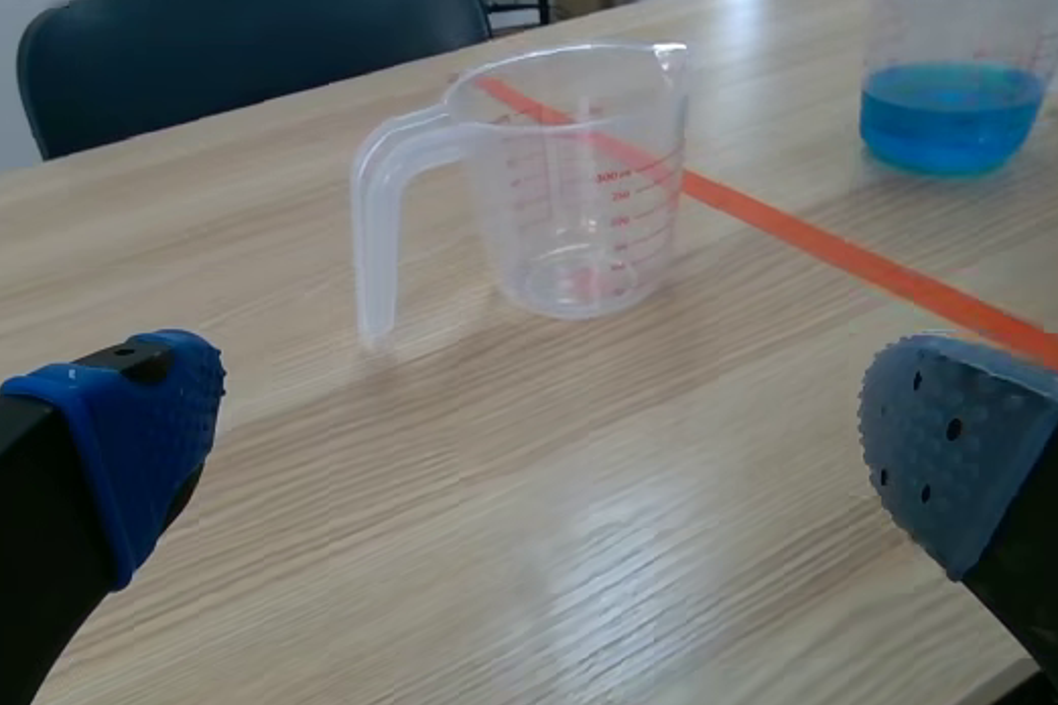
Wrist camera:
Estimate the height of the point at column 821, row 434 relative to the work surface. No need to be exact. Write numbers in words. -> zero centimetres
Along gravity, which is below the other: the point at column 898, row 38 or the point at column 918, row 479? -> the point at column 898, row 38
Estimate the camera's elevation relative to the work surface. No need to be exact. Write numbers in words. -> eighteen centimetres
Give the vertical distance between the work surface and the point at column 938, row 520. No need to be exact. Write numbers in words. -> ten centimetres
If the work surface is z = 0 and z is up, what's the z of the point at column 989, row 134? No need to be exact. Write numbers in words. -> two centimetres
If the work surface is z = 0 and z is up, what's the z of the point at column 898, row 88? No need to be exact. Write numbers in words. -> four centimetres
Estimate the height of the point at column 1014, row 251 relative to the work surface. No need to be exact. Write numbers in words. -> zero centimetres
